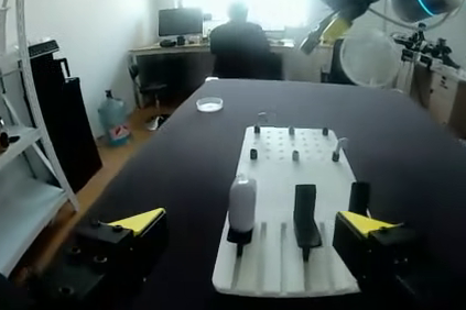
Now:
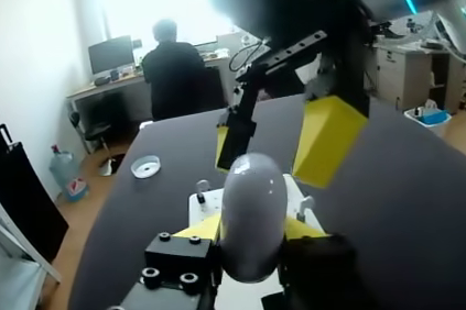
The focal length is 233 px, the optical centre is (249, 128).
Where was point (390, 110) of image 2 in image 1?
[428, 114]
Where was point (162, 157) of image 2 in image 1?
[225, 101]
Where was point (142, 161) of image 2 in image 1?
[207, 100]
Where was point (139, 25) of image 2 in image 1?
[211, 1]
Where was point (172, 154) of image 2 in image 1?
[235, 101]
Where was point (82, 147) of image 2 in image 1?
[133, 100]
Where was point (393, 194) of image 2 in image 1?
[414, 165]
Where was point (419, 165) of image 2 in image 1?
[441, 155]
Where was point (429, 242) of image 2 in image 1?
[436, 206]
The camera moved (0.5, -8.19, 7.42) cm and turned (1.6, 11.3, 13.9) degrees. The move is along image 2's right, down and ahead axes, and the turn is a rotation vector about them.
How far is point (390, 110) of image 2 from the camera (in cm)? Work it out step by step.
Match in image 1: (428, 114)
Lens distortion: too large to triangulate
Depth ≈ 51.1 cm
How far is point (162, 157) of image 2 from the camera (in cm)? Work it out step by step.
Match in image 1: (225, 101)
Lens distortion: too large to triangulate
Depth ≈ 46.4 cm
